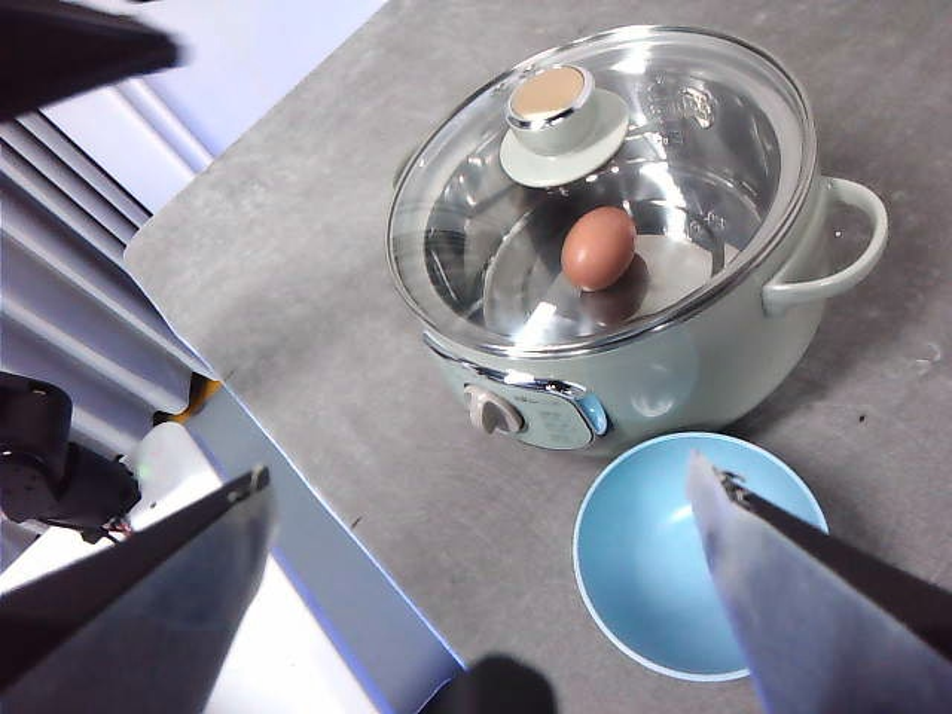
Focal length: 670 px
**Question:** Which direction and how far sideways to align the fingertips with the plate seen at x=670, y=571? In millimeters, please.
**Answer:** right 99 millimeters

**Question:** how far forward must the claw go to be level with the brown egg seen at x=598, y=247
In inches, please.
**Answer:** about 11.3 inches

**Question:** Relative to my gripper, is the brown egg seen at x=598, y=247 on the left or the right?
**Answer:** right

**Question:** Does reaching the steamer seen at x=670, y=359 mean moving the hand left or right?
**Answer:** right

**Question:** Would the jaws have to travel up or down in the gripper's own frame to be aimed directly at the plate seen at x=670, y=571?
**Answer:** down

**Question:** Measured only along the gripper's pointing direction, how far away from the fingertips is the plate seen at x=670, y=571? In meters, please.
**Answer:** about 0.182 meters

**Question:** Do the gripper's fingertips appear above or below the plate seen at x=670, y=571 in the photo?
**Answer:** above

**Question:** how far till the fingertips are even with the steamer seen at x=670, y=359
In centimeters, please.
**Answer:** about 18.4 centimeters

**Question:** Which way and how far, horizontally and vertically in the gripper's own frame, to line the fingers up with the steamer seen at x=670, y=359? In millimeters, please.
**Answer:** right 88 millimeters and down 46 millimeters

